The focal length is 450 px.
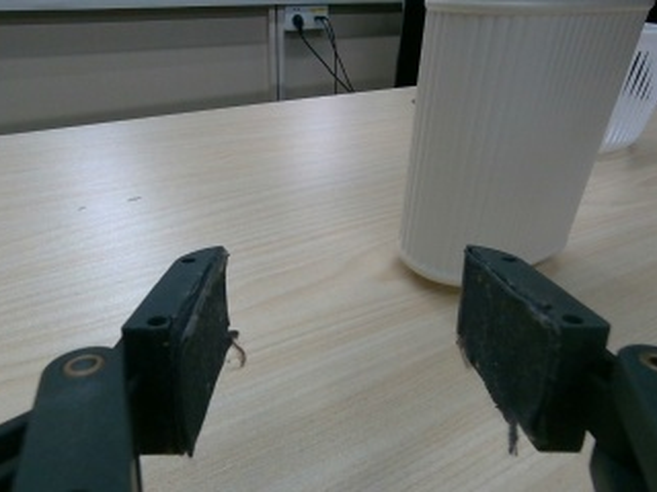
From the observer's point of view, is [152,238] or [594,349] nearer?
[594,349]

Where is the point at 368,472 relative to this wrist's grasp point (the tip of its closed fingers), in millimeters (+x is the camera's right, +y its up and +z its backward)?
(8, -64, -26)

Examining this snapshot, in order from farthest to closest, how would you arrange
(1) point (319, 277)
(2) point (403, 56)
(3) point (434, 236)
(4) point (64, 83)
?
(2) point (403, 56) > (4) point (64, 83) > (1) point (319, 277) > (3) point (434, 236)

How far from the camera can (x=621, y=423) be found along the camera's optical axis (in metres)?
0.063

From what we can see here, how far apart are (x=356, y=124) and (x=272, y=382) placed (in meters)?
0.346

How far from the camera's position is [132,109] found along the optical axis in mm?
1462

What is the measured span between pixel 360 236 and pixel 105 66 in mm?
1423

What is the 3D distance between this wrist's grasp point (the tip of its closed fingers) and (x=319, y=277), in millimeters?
114

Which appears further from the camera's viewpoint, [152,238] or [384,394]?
[152,238]

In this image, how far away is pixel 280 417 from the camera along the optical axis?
0.155m

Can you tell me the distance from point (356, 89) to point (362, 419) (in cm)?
185.3

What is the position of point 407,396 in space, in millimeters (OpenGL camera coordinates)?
(29, -56, -166)

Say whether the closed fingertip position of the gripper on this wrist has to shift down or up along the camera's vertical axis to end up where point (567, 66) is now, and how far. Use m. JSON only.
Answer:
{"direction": "up", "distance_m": 0.072}

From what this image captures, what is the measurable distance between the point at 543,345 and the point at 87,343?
0.174m

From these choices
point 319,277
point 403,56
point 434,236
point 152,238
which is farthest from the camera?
point 403,56

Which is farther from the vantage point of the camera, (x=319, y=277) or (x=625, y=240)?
(x=625, y=240)

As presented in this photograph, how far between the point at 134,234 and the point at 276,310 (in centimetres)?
11.1

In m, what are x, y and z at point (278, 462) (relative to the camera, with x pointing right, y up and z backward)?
(-0.016, -0.069, -0.140)

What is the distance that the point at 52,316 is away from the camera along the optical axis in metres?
0.193

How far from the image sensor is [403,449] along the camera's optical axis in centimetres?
14.7

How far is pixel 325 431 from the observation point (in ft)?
0.495

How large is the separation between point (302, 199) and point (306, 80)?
1557 millimetres

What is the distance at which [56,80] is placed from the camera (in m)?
1.308

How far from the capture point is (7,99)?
1.262m

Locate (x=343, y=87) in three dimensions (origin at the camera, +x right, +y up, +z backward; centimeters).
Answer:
(6.0, 64.8, -181.8)

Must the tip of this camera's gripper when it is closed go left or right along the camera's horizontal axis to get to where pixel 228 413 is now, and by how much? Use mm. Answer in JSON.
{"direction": "left", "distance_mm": 40}

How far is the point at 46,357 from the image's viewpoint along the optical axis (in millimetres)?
173
